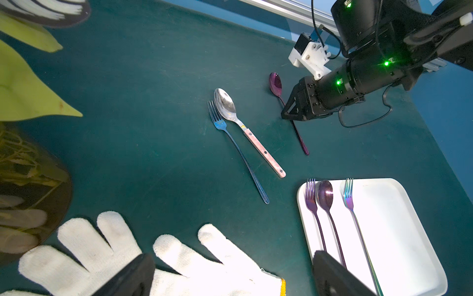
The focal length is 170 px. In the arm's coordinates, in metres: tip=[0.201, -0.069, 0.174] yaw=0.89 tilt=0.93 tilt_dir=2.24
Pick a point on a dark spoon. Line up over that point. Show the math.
Dark spoon: at (325, 196)
Spot straight below the gripper: (200, 244)
Gap right in the picture ~ 0.226 m
Gap up in the picture ~ 0.074 m
Picture right, in the arm's axes = (cos(yaw), sin(yaw)) = (cos(0.89), sin(0.89)) = (0.629, 0.777)
Picture up, in the arm's axes = (-sin(yaw), cos(yaw)) = (-0.777, 0.629)
Move = gap right * picture right + gap up * picture up = 0.226 * (0.629, 0.777) + 0.074 * (-0.777, 0.629) = (0.085, 0.222) m
New position = tip + move = (0.201, -0.069) + (0.085, 0.222) = (0.286, 0.153) m
Length of the move = sqrt(0.085**2 + 0.222**2) = 0.238 m
Lined up already (within 0.02 m)? 0.238 >= 0.02, so no
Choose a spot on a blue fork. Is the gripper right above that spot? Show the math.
Blue fork: at (217, 120)
Spot straight below the gripper: (200, 244)
Gap right in the picture ~ 0.016 m
Gap up in the picture ~ 0.202 m
Picture right, in the arm's axes = (cos(yaw), sin(yaw)) = (cos(0.89), sin(0.89)) = (0.629, 0.777)
Picture up, in the arm's axes = (-sin(yaw), cos(yaw)) = (-0.777, 0.629)
Move = gap right * picture right + gap up * picture up = 0.016 * (0.629, 0.777) + 0.202 * (-0.777, 0.629) = (-0.147, 0.139) m
New position = tip + move = (0.201, -0.069) + (-0.147, 0.139) = (0.054, 0.070) m
Length of the move = sqrt((-0.147)**2 + 0.139**2) = 0.202 m
Lined up (within 0.02 m)? 0.202 >= 0.02, so no
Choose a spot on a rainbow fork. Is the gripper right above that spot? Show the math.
Rainbow fork: at (349, 197)
Spot straight below the gripper: (200, 244)
Gap right in the picture ~ 0.298 m
Gap up in the picture ~ 0.078 m
Picture right, in the arm's axes = (cos(yaw), sin(yaw)) = (cos(0.89), sin(0.89)) = (0.629, 0.777)
Picture up, in the arm's axes = (-sin(yaw), cos(yaw)) = (-0.777, 0.629)
Move = gap right * picture right + gap up * picture up = 0.298 * (0.629, 0.777) + 0.078 * (-0.777, 0.629) = (0.127, 0.281) m
New position = tip + move = (0.201, -0.069) + (0.127, 0.281) = (0.328, 0.212) m
Length of the move = sqrt(0.127**2 + 0.281**2) = 0.308 m
Lined up (within 0.02 m)? 0.308 >= 0.02, so no
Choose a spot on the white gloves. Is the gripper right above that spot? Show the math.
White gloves: at (102, 243)
Spot straight below the gripper: (200, 244)
Gap right in the picture ~ -0.122 m
Gap up in the picture ~ 0.001 m
Picture right, in the arm's axes = (cos(yaw), sin(yaw)) = (cos(0.89), sin(0.89)) = (0.629, 0.777)
Picture up, in the arm's axes = (-sin(yaw), cos(yaw)) = (-0.777, 0.629)
Move = gap right * picture right + gap up * picture up = -0.122 * (0.629, 0.777) + 0.001 * (-0.777, 0.629) = (-0.078, -0.094) m
New position = tip + move = (0.201, -0.069) + (-0.078, -0.094) = (0.123, -0.163) m
Length of the move = sqrt((-0.078)**2 + (-0.094)**2) = 0.122 m
Lined up (within 0.02 m)? 0.122 >= 0.02, so no
